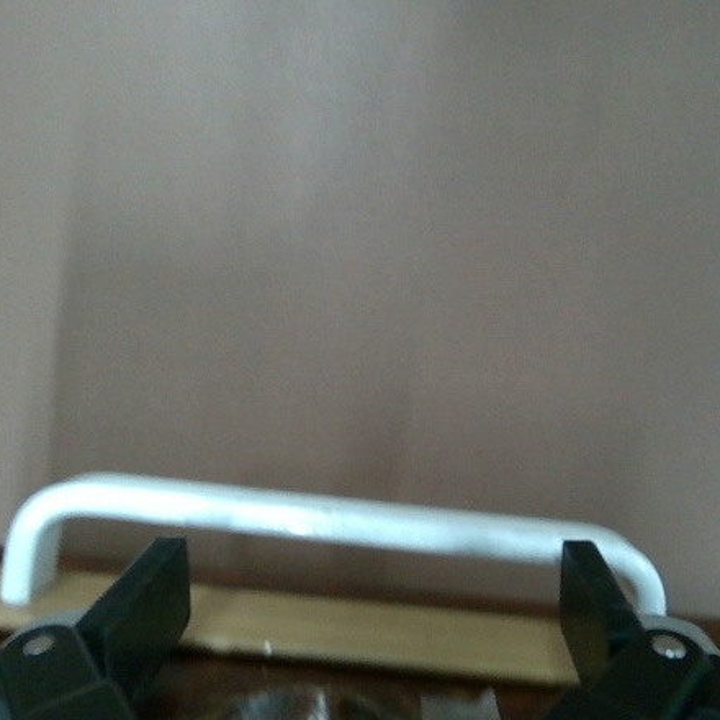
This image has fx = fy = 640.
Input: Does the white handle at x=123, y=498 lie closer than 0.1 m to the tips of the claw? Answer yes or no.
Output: Yes
